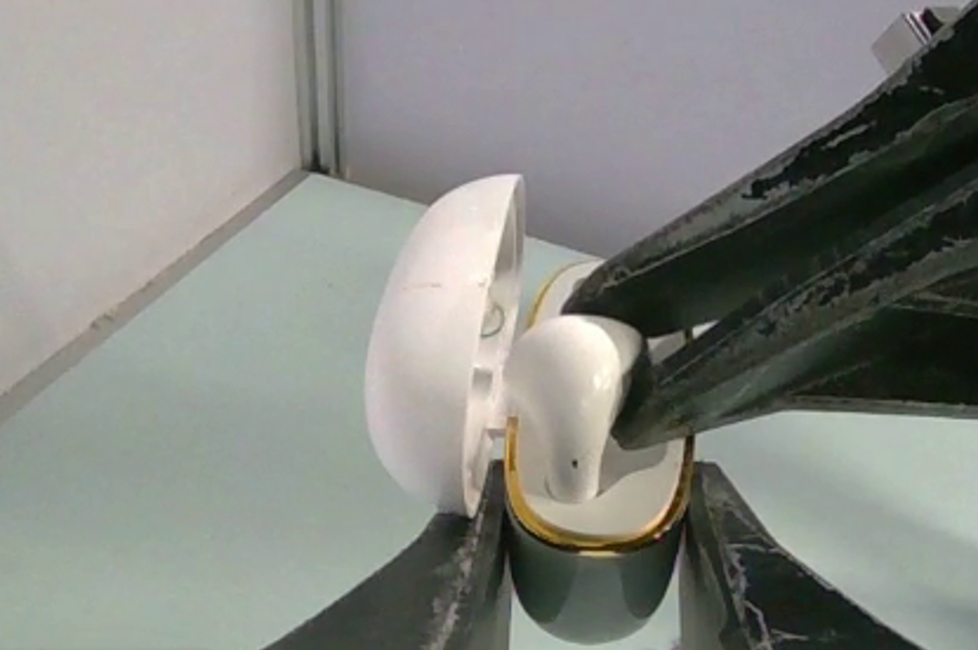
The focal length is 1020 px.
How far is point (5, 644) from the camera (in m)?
0.51
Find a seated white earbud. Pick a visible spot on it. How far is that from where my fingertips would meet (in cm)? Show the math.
Where the fingertips would meet: at (606, 487), depth ~ 14.9 cm
Seated white earbud: at (571, 361), depth ~ 11.7 cm
Forward = object depth - fingertip depth = 11.7 - 14.9 = -3.2 cm
Right of the fingertips ~ -0.4 cm
Down from the fingertips ~ -1.8 cm
Straight-line distance = sqrt(forward**2 + right**2 + down**2) = sqrt((-3.2)**2 + (-0.4)**2 + (-1.8)**2) = 3.7 cm
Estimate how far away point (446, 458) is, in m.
0.11
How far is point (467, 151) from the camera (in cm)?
90.9
